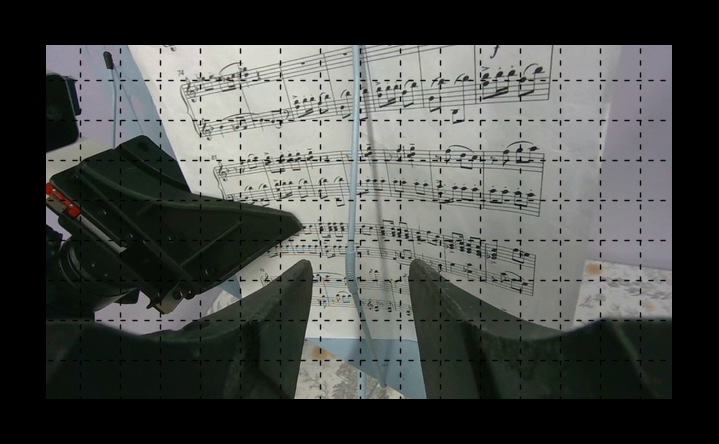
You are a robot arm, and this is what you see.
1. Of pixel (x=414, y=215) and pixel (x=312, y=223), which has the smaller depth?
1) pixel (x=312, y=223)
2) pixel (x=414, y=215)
2) pixel (x=414, y=215)
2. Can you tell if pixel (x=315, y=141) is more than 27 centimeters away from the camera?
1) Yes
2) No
2) No
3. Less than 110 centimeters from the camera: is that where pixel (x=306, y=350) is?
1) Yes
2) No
1) Yes
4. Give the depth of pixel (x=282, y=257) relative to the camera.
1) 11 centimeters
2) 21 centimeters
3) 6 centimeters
2) 21 centimeters
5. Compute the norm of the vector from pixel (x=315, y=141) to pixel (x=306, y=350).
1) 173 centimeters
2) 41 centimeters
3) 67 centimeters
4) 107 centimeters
3) 67 centimeters
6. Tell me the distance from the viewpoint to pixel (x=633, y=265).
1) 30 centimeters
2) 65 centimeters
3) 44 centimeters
2) 65 centimeters
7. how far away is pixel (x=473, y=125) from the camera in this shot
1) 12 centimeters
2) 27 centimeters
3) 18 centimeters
1) 12 centimeters
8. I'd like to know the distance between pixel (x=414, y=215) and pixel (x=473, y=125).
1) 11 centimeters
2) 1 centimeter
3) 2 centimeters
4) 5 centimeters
4) 5 centimeters
